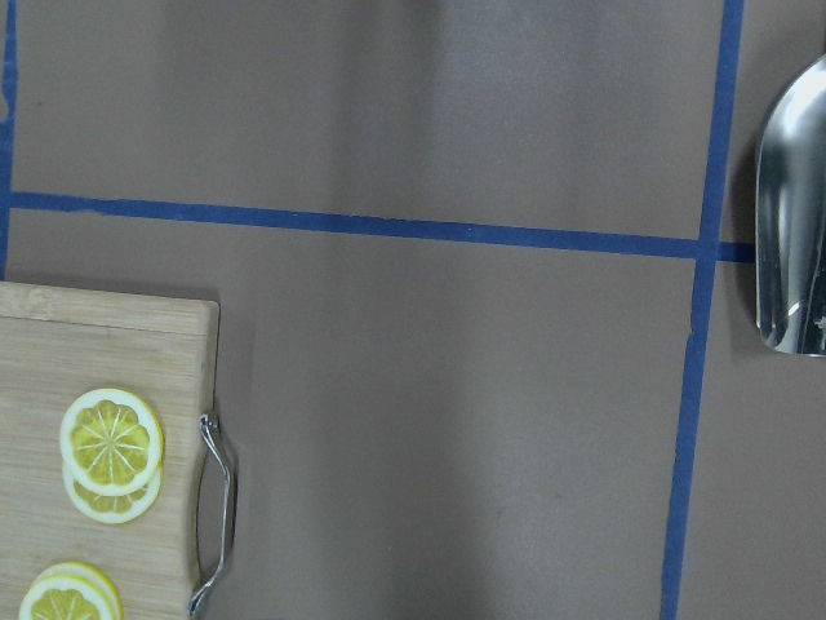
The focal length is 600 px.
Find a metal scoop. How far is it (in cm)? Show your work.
Location: (793, 247)
Opposite edges: (790, 83), (790, 353)
Span in the image = 353 − 83 = 270 px
Real span ≈ 13.1 cm
Distance = focal length × real span ÷ span in the image = 600 × 13.1 ÷ 270 = 29.1 cm
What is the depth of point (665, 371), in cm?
31.6
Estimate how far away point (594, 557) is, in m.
0.32
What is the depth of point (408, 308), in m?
0.33
